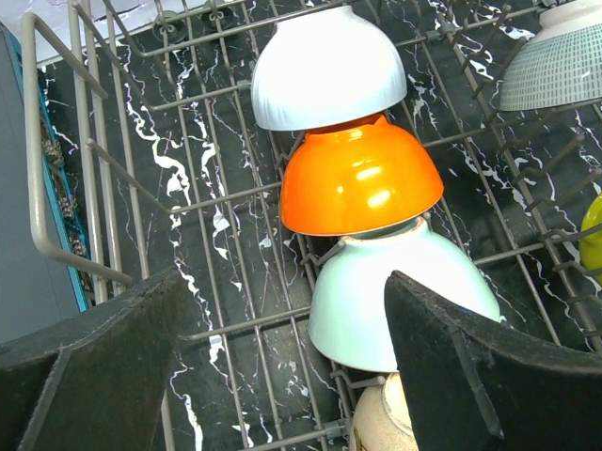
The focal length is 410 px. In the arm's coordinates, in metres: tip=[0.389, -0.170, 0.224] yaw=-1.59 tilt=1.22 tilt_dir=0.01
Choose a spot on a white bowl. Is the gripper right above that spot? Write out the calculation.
White bowl: at (327, 75)
Where the gripper would land: (299, 332)
Gap right in the image: about 0.022 m
Gap up in the image: about 0.148 m
Image right, in the arm's axes = (cos(yaw), sin(yaw)) = (cos(-1.59), sin(-1.59)) = (-0.019, -1.000)
Image up, in the arm's axes = (-sin(yaw), cos(yaw)) = (1.000, -0.019)
Move = gap right * image right + gap up * image up = 0.022 * (-0.019, -1.000) + 0.148 * (1.000, -0.019) = (0.148, -0.025) m
New position = tip + move = (0.389, -0.170) + (0.148, -0.025) = (0.537, -0.195) m
Distance to move = sqrt(0.148^2 + (-0.025)^2) = 0.150 m
Lined up (within 0.02 m)? 0.150 >= 0.02, so no
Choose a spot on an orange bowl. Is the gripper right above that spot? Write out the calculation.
Orange bowl: at (361, 178)
Where the gripper would land: (299, 332)
Gap right in the image: about 0.041 m
Gap up in the image: about 0.080 m
Image right, in the arm's axes = (cos(yaw), sin(yaw)) = (cos(-1.59), sin(-1.59)) = (-0.019, -1.000)
Image up, in the arm's axes = (-sin(yaw), cos(yaw)) = (1.000, -0.019)
Move = gap right * image right + gap up * image up = 0.041 * (-0.019, -1.000) + 0.080 * (1.000, -0.019) = (0.079, -0.043) m
New position = tip + move = (0.389, -0.170) + (0.079, -0.043) = (0.468, -0.213) m
Distance to move = sqrt(0.079^2 + (-0.043)^2) = 0.090 m
Lined up (within 0.02 m)? 0.090 >= 0.02, so no
